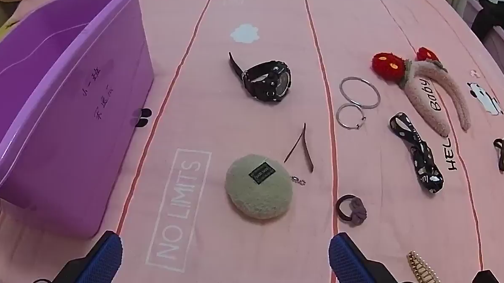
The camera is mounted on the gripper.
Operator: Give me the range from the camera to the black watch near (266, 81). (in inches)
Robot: 13.7 in.
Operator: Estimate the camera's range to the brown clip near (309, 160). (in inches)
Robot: 12.5 in.
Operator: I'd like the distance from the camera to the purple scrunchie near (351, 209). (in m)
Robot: 0.277 m.
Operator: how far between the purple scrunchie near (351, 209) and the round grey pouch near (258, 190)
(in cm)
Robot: 11.9 cm.
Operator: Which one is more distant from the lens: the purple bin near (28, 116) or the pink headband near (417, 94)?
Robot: The pink headband.
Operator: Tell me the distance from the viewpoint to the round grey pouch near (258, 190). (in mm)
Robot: 263 mm.
